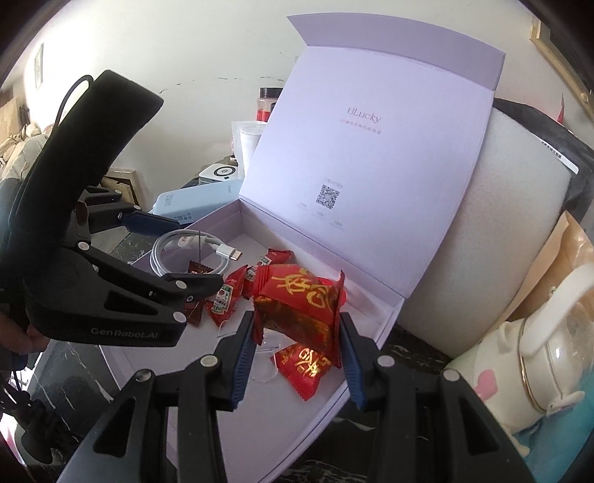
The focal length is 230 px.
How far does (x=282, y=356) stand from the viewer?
0.638ft

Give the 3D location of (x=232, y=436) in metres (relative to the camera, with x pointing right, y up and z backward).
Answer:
(-0.054, -0.153, -0.144)

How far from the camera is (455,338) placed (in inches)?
7.35

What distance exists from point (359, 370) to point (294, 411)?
0.439ft

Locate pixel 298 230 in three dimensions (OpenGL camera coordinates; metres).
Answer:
(0.003, 0.027, -0.236)

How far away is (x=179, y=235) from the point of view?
183mm

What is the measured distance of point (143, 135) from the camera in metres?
0.527

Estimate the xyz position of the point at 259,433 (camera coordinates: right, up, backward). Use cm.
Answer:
(-3.1, -14.9, -14.9)

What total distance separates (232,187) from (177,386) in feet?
1.076

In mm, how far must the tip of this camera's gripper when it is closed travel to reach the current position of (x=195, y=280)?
69

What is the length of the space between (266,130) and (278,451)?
0.329 meters

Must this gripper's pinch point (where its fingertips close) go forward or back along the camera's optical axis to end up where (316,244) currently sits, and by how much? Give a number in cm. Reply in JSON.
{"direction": "forward", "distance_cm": 9.8}

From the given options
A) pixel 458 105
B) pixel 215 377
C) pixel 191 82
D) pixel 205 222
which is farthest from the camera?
pixel 191 82

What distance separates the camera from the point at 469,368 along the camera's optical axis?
0.408ft

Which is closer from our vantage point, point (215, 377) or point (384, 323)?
point (215, 377)

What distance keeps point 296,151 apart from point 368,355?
0.685 feet

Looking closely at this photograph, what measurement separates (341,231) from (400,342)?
0.445 ft

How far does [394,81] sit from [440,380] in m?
0.238

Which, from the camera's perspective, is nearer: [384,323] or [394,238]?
[394,238]

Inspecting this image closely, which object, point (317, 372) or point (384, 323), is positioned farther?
point (384, 323)

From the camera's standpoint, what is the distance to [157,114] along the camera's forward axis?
1.518ft

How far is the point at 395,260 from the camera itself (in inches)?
7.30

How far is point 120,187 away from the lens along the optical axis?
2.270 ft

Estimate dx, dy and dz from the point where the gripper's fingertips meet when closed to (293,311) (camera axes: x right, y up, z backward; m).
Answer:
(-0.002, 0.013, 0.033)

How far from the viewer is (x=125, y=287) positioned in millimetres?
94

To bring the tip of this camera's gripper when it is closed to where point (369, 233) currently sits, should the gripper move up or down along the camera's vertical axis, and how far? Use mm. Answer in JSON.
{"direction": "up", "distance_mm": 58}

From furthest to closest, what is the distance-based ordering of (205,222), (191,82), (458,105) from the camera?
(191,82), (205,222), (458,105)
